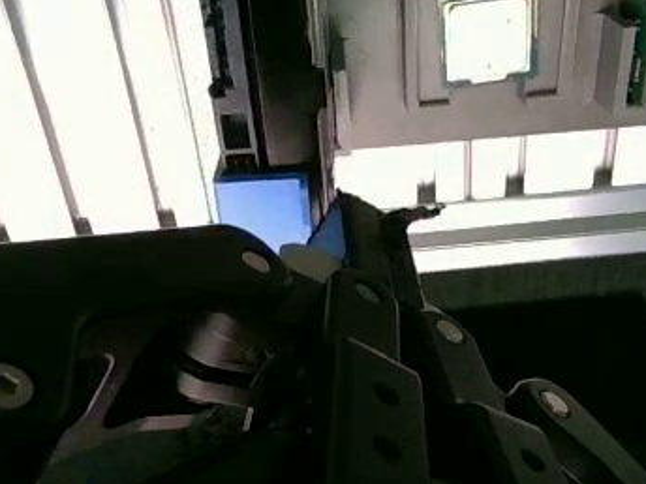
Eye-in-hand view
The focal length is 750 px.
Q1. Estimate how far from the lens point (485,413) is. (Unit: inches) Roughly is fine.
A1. Roughly 4in from the viewpoint.

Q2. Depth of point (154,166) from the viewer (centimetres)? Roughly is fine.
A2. I'd estimate 33cm.

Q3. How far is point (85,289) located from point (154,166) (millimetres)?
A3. Roughly 247mm.

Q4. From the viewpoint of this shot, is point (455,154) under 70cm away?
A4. yes

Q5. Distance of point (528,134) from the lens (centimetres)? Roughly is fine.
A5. Depth: 32cm.

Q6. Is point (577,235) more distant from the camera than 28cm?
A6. yes

